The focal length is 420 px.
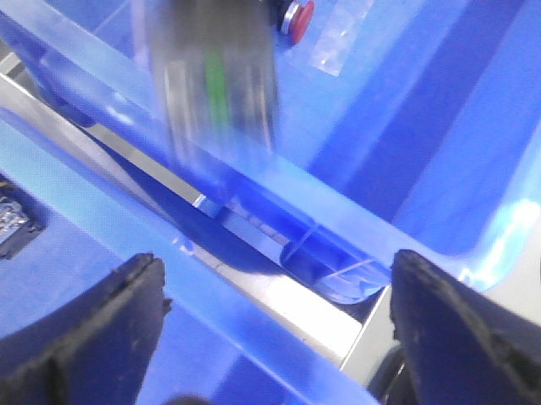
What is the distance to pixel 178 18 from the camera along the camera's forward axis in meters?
0.17

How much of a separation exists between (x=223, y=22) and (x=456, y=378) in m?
0.14

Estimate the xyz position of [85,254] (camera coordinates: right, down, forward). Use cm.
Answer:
(-13.5, 5.0, 30.6)

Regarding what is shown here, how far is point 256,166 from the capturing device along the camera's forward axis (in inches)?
6.98

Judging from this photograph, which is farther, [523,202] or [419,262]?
[523,202]

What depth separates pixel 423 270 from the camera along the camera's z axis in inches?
3.75

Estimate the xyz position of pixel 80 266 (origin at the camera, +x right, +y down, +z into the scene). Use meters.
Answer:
(-0.138, 0.058, 0.304)

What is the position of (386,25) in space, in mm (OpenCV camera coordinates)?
(113, -156, 410)

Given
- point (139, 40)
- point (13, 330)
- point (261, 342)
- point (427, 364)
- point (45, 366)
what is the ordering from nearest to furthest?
1. point (45, 366)
2. point (427, 364)
3. point (261, 342)
4. point (13, 330)
5. point (139, 40)

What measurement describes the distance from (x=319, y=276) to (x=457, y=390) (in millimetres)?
206

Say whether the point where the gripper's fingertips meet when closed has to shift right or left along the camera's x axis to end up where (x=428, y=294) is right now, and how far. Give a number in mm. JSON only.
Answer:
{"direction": "right", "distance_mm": 33}

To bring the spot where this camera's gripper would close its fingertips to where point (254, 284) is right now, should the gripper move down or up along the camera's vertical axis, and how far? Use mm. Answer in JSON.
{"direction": "down", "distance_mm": 40}

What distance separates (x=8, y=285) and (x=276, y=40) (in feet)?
0.98

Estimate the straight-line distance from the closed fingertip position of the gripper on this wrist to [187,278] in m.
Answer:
0.05

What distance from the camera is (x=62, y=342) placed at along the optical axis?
0.07 metres

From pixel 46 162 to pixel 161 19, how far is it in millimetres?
72

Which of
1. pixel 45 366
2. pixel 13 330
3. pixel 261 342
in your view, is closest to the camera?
pixel 45 366

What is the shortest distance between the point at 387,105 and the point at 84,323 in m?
0.35

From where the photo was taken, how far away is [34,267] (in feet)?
0.99

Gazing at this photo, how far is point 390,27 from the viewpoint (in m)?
0.41

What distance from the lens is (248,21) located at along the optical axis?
16.8 centimetres

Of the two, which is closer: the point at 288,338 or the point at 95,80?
the point at 288,338

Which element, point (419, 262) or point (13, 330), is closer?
point (419, 262)

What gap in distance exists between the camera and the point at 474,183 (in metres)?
0.21

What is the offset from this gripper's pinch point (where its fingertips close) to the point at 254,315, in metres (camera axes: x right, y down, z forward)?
(-0.006, 0.014, 0.037)

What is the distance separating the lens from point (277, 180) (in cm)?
17.5

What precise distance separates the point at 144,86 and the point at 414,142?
0.26 m
